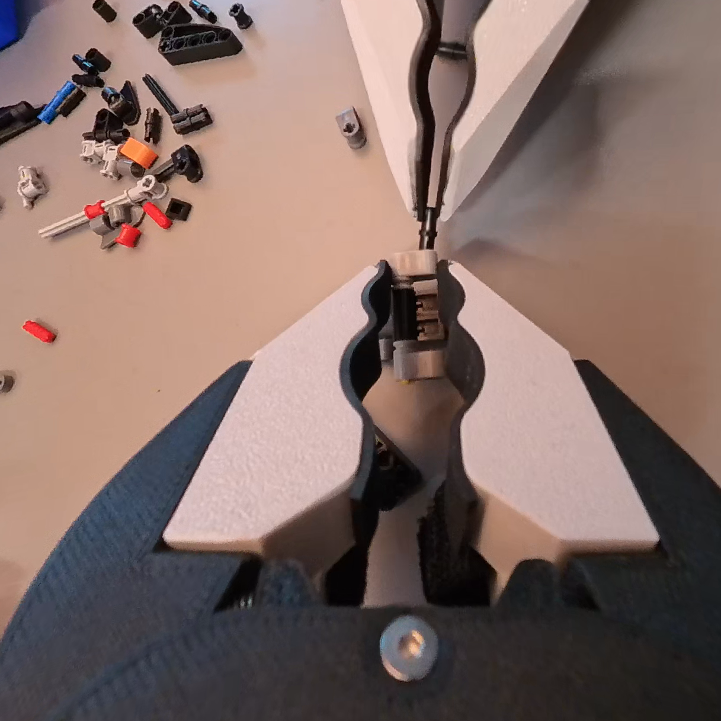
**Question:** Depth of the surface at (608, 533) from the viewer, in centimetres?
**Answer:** Roughly 6.3 cm.

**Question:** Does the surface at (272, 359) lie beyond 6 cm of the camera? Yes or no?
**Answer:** yes

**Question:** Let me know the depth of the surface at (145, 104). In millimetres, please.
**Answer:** Around 226 mm.

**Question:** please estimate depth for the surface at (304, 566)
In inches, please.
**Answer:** Approximately 2.9 in.

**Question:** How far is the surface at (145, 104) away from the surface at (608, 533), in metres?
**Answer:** 0.256 m or so.

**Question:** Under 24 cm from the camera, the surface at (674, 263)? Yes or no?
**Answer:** yes

